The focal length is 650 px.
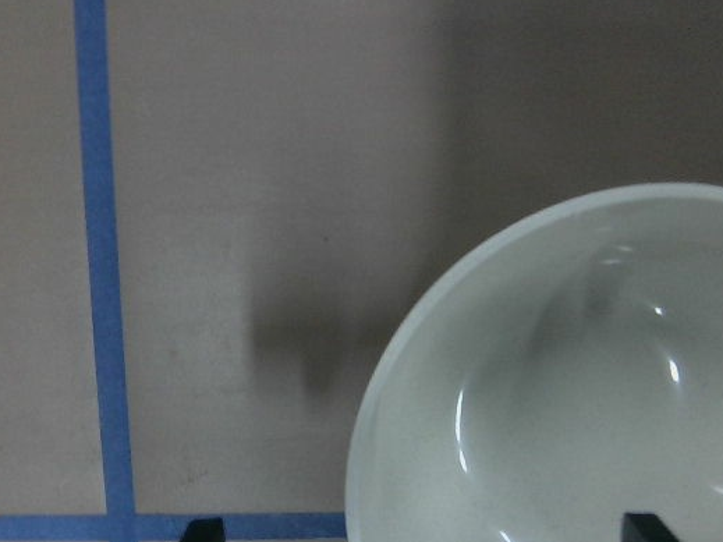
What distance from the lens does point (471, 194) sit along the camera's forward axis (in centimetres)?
22.3

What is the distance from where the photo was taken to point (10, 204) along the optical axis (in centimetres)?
22.5

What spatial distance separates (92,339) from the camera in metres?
0.232

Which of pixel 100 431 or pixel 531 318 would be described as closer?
pixel 531 318

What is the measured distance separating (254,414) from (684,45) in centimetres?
19.4

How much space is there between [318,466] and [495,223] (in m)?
0.109

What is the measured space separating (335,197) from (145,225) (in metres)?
0.066

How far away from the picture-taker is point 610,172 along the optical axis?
0.726ft

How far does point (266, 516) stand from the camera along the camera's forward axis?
0.793ft

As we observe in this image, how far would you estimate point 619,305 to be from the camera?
0.213 m

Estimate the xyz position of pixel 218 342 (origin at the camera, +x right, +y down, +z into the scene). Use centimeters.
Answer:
(-5.1, 2.5, 23.2)

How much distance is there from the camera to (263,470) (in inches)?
9.40

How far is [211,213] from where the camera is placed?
22.5 cm

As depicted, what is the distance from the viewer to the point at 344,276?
0.228 m

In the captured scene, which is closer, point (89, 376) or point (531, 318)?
point (531, 318)

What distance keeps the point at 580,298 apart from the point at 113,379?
16.5 centimetres

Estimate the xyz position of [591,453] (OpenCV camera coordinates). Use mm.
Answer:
(79, 63, 221)

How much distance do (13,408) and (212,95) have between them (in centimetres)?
13.3

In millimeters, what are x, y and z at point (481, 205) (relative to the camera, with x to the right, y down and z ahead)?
(41, -22, 224)

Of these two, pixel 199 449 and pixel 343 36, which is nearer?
pixel 343 36

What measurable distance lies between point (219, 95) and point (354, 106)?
0.147 feet
